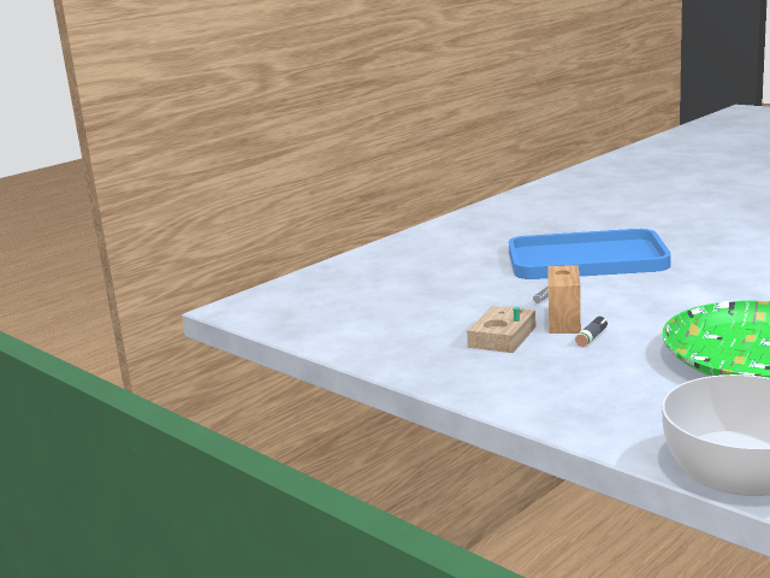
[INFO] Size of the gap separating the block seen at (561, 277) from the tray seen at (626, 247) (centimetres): 11
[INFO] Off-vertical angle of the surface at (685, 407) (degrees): 11
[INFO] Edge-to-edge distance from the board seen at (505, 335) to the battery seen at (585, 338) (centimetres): 5
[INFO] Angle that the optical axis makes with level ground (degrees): 20
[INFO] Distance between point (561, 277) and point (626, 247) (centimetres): 26
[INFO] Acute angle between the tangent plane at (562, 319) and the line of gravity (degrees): 0
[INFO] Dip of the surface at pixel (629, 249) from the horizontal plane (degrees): 0
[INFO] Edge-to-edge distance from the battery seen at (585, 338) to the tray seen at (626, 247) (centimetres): 16
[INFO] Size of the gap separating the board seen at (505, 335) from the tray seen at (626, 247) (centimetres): 14
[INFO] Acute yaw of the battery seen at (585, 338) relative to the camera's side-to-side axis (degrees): 57
